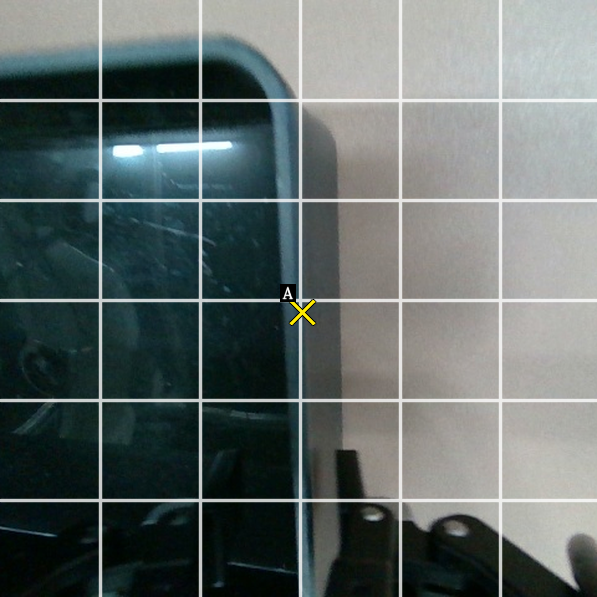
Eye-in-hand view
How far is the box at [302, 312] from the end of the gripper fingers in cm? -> The distance separating the box at [302, 312] from the fingertips is 8.5 cm.
